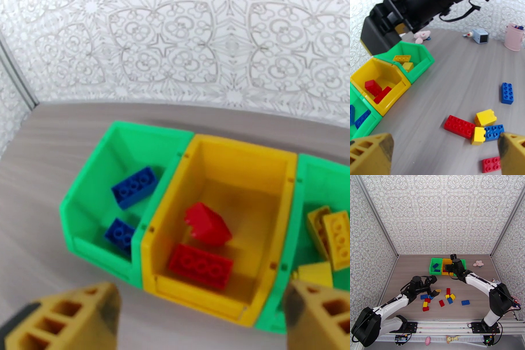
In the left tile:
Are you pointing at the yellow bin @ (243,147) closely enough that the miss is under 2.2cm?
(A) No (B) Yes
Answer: A
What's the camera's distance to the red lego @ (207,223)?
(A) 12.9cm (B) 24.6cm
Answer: B
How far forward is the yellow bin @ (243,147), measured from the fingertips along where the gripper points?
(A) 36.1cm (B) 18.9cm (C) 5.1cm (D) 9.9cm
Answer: B
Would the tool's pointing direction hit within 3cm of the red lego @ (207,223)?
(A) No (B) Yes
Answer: A
